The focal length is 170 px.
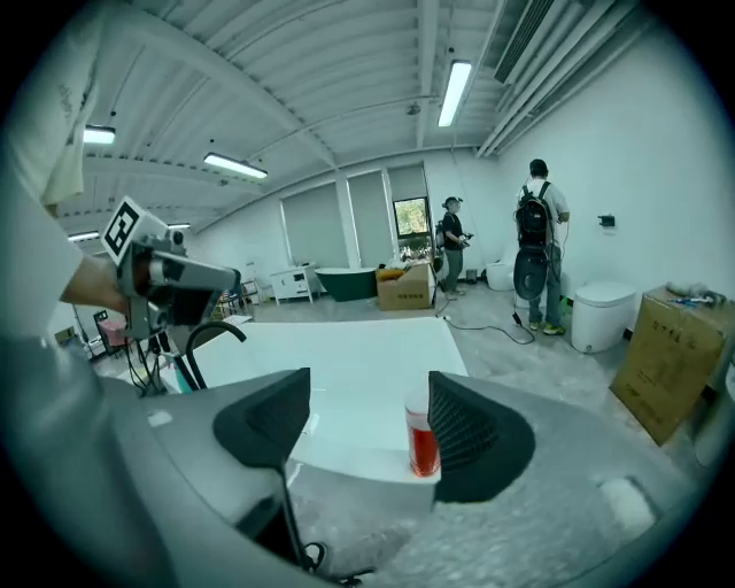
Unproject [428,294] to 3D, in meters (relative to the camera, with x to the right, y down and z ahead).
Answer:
(0.761, 0.014, 2.127)

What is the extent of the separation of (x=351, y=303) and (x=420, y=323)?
2188mm

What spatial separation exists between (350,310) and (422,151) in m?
3.15

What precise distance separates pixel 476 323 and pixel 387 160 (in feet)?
10.32

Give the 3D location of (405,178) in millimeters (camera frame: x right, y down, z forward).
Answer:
(701, -2169, 2889)

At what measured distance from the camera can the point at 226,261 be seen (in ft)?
13.31

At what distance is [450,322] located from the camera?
1.80 m

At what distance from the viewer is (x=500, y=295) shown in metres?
2.14

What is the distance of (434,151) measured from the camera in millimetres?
2528

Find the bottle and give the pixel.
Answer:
[423,443]

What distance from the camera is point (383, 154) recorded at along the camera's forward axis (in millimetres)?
2576

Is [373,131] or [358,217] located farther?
[358,217]

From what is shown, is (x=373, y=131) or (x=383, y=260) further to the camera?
(x=383, y=260)

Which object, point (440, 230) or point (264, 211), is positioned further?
point (264, 211)

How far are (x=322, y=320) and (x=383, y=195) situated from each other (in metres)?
2.51

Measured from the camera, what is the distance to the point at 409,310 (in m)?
2.29

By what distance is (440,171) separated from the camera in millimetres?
2616

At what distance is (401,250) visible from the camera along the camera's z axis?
3.32 m
